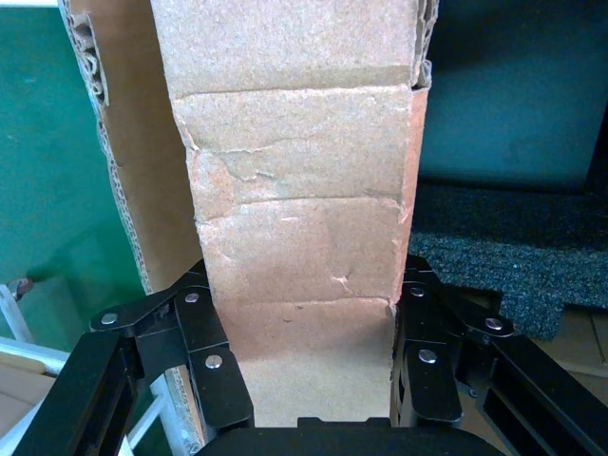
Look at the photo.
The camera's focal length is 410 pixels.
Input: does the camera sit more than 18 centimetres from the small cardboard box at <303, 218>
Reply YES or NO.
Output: NO
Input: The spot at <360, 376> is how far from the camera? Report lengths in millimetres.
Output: around 132 millimetres
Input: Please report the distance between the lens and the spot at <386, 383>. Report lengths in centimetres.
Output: around 13.3 centimetres
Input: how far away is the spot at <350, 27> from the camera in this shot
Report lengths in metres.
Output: around 0.087 metres
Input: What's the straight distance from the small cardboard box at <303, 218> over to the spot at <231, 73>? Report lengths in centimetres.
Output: around 3.9 centimetres
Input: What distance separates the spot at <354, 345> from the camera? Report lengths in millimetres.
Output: around 127 millimetres
